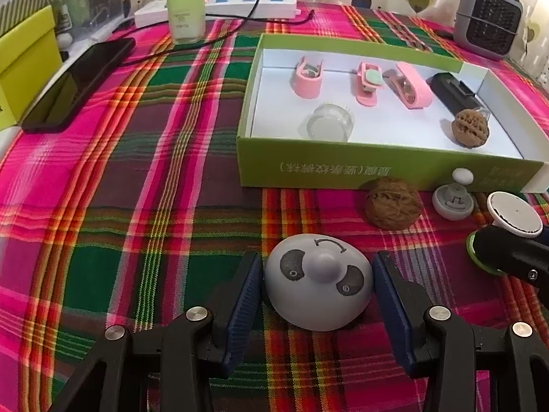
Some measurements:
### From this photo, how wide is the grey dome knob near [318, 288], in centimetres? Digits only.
4.6

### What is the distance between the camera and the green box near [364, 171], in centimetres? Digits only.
15.2

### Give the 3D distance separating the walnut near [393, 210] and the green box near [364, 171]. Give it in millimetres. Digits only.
27

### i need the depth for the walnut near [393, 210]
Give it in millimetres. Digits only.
138

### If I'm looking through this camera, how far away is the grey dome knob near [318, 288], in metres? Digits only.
0.104

